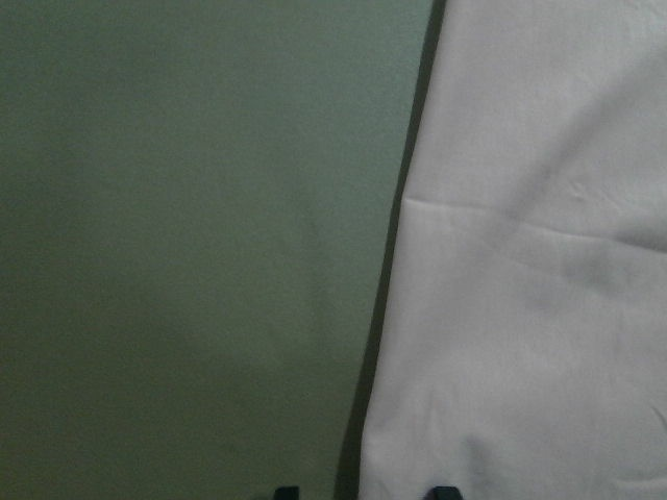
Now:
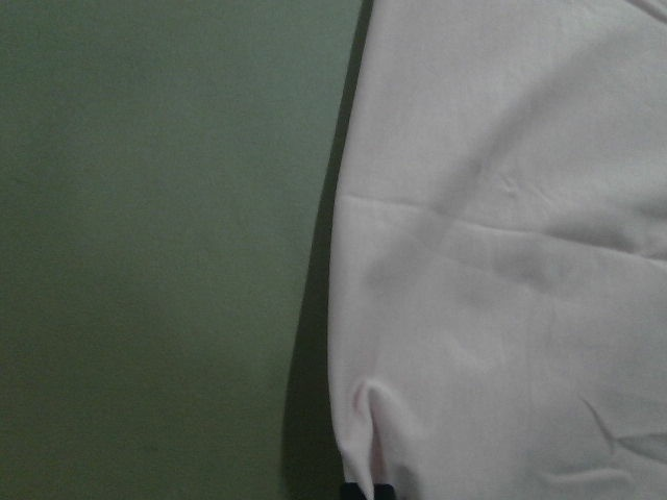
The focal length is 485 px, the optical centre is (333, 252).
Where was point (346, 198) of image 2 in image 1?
[413, 202]
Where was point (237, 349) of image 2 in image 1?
[311, 349]
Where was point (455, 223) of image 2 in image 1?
[524, 227]
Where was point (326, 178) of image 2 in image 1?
[397, 182]
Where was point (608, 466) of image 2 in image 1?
out of view
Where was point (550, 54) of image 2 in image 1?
[617, 59]
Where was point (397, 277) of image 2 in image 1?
[467, 280]
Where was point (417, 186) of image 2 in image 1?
[486, 191]
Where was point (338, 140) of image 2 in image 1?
[408, 144]
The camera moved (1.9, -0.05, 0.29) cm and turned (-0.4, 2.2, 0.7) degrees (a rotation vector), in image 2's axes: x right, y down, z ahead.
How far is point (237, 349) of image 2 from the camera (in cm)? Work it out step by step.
Match in image 1: (311, 349)
Lens distortion: small
Corrected for the turn = (311, 349) rotated by (0.4, -2.2, -0.7) degrees = (294, 346)
Shift in x = 294 - 237 = 57 px
Pixels from centre = 294 - 333 = -39 px
Depth = (focal length * move right - pixels from centre * move ahead) / shift = (485 * 1.9 - (-39) * 0.29) / 57 = (921.5 - (-11.31)) / 57 = 932.81 / 57 = 16.4 cm
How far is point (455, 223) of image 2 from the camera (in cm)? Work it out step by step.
Match in image 1: (524, 227)
Lens distortion: small
Corrected for the turn = (524, 227) rotated by (0.4, -2.2, -0.7) degrees = (503, 222)
Shift in x = 503 - 455 = 48 px
Pixels from centre = 503 - 333 = 170 px
Depth = (focal length * move right - pixels from centre * move ahead) / shift = (485 * 1.9 - 170 * 0.29) / 48 = (921.5 - 49.3) / 48 = 872.2 / 48 = 18.2 cm
